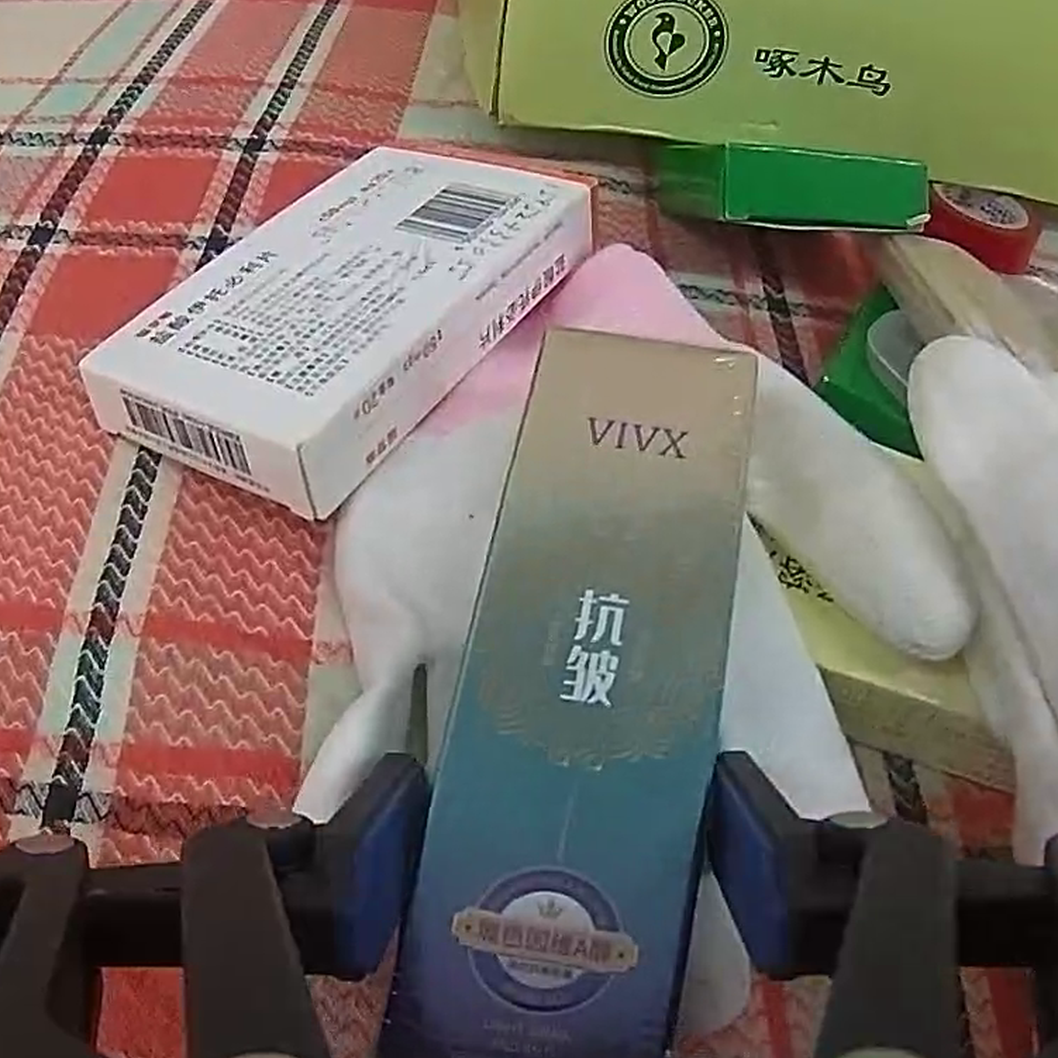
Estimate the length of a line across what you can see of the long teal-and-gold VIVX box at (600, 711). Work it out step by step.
Physical span ≈ 3.6 cm
Edge pixels: (457, 686), (719, 732)
Apparent span = √((719 - 457)² + (732 - 686)²) = 266 px
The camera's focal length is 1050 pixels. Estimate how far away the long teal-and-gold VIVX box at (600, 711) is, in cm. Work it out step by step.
Distance = focal length × physical span / apparent span = 1050 × 3.6 / 266 = 14.2 cm
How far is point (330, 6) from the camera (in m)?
0.370
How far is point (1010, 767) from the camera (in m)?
0.183
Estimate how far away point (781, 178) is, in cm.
25.3
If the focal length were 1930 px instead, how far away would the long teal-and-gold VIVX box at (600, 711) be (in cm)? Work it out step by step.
Distance = focal length × physical span / apparent span = 1930 × 3.6 / 266 = 26.1 cm
